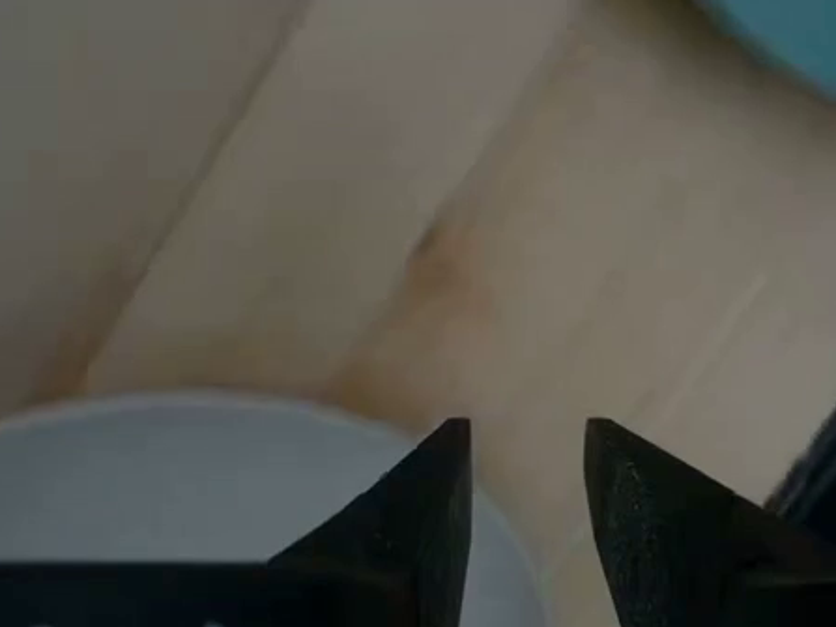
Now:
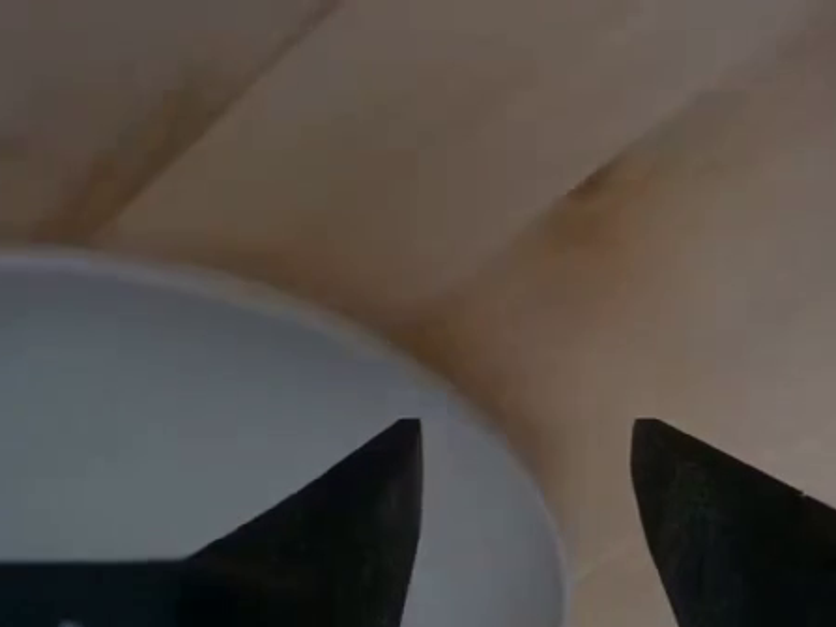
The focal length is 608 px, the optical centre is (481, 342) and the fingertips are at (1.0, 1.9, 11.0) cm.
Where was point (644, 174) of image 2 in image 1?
[462, 226]
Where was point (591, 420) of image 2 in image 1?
[510, 428]
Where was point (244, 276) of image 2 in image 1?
[199, 385]
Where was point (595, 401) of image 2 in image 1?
[503, 407]
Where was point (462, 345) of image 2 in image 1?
[379, 394]
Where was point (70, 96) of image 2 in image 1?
[30, 294]
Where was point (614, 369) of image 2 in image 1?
[504, 377]
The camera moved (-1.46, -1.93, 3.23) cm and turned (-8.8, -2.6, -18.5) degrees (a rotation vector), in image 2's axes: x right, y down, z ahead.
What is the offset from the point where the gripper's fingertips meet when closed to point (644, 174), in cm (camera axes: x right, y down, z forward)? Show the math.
In image 1: (462, 226)
Lens distortion: small
Corrected for the turn = (462, 226) rotated by (8.8, 2.6, 18.5) degrees = (544, 131)
Disparity in x = 544 - 644 = -100 px
Pixels from centre = 544 - 481 = 63 px
Depth = (focal length * move right - pixels from centre * move ahead) / disparity = (608 * (-1.46) - 63 * 3.23) / (-100) = (-887.68 - 203.49) / (-100) = -1091.17 / (-100) = 10.9 cm
Right of the camera = (x - centre x) * depth / focal length = (644 - 481) * 10.9 / 608 = 2.9 cm
Down from the camera = (y - centre y) * depth / focal length = (174 - 342) * 10.9 / 608 = -3.0 cm
From the fingertips = (right, down, depth) - fingertips = (2.9, -3.0, 10.9) - (1.0, 1.9, 11.0) = (1.9, -4.9, -0.1) cm
Between the fingers? no
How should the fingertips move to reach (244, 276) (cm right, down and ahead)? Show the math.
In image 1: (199, 385)
Lens distortion: small
Corrected for the turn = (199, 385) rotated by (8.8, 2.6, 18.5) degrees = (244, 206)
Disparity in y = 206 - 276 = -70 px
Pixels from centre = 206 - 342 = -136 px
Depth = (focal length * move down - pixels from centre * move ahead) / disparity = (608 * (-1.93) - (-136) * 3.23) / (-70) = (-1173.44 - (-439.28)) / (-70) = -734.16 / (-70) = 10.5 cm
Right of the camera = (x - centre x) * depth / focal length = (244 - 481) * 10.5 / 608 = -4.1 cm
Down from the camera = (y - centre y) * depth / focal length = (276 - 342) * 10.5 / 608 = -1.1 cm
From the fingertips = (right, down, depth) - fingertips = (-4.1, -1.1, 10.5) - (1.0, 1.9, 11.0) = (-5.1, -3.0, -0.5) cm
Between the fingers? no
